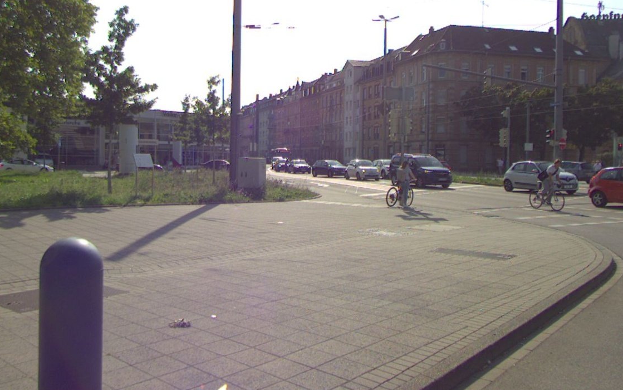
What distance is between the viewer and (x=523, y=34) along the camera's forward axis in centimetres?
8158

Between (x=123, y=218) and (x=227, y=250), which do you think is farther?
(x=123, y=218)

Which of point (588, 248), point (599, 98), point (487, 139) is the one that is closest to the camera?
point (588, 248)

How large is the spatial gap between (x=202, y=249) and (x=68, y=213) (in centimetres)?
488

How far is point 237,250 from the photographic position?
9.09 m

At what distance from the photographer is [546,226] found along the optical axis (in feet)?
47.2

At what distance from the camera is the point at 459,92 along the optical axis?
75.4 m

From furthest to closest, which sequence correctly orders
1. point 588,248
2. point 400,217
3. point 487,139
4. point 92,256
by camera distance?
point 487,139, point 400,217, point 588,248, point 92,256

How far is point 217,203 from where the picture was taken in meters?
16.7

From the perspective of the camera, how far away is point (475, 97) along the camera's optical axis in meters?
67.0

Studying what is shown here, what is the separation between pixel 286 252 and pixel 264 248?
59cm

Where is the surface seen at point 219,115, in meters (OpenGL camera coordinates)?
(-4.83, 4.01, -28.47)

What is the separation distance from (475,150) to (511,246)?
6938 cm

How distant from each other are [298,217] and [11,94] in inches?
665

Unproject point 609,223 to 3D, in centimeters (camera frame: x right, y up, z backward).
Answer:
(763, -67, -1554)

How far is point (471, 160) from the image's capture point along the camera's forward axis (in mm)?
76641

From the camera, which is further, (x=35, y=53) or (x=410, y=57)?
(x=410, y=57)

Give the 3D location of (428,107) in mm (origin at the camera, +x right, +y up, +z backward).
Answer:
(15654, 11449, -77433)

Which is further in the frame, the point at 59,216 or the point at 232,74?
the point at 232,74

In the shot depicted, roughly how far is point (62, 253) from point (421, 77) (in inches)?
2966

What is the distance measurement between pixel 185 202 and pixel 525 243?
9.21m

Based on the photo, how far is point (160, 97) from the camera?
1701 centimetres

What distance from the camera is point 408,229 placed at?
42.1 ft
